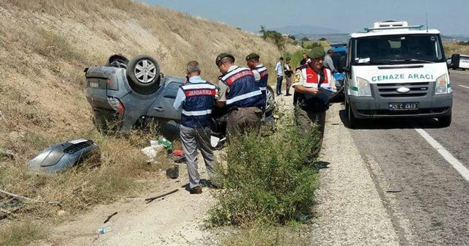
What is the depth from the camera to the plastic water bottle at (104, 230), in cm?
555.5
